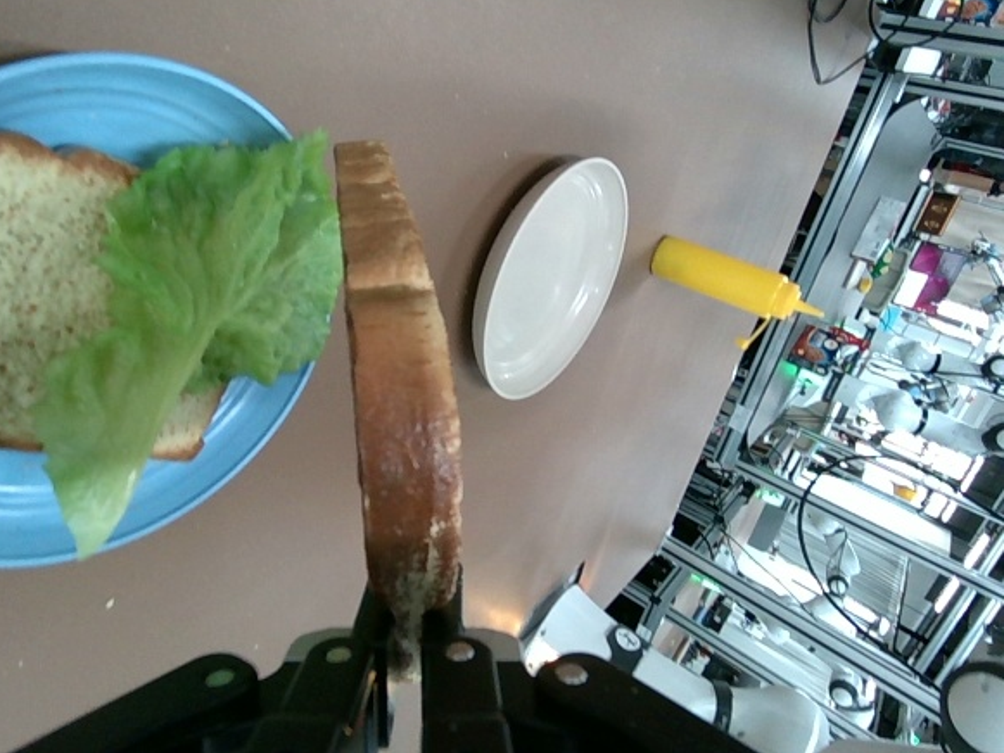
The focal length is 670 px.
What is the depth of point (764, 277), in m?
0.693
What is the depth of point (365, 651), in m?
0.119
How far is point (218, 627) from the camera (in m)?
0.410
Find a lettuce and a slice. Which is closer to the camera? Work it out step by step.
Lettuce: at (222, 263), depth: about 25.4 cm
Slice: at (4, 287), depth: about 21.5 cm
Comparison: 21.5 < 25.4
Answer: slice
